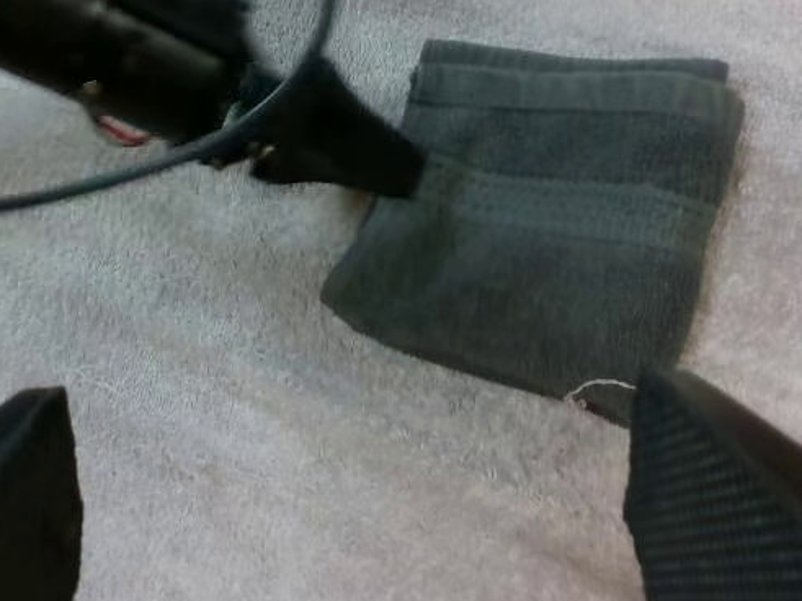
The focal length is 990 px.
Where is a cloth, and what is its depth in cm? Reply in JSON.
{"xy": [538, 265], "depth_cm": 43.6}
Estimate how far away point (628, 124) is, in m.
0.441
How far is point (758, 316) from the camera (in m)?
0.401
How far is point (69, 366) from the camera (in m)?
0.503
